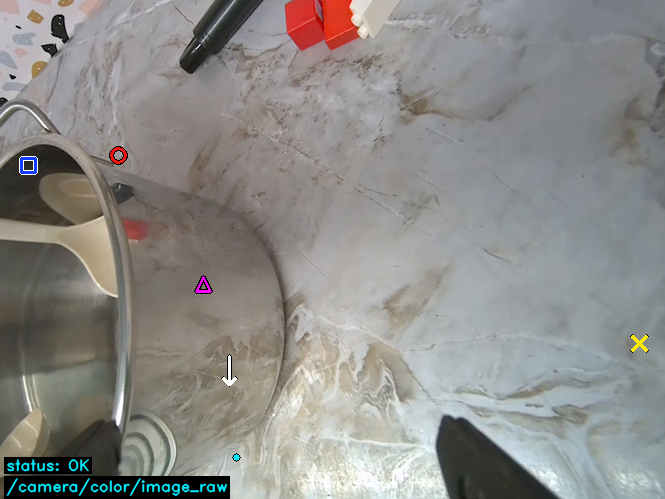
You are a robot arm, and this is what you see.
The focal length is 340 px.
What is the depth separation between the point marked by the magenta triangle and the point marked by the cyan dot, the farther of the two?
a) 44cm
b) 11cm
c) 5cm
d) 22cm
b)
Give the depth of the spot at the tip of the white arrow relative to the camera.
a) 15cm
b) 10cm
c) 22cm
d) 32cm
c)
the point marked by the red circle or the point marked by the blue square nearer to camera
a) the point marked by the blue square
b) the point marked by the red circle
a)
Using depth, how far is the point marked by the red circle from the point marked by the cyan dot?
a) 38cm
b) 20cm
a)
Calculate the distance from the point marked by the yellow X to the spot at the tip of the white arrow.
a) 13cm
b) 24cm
b)
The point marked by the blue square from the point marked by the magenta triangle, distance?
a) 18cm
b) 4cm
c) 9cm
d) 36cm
a)
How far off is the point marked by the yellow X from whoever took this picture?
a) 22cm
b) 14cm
a)
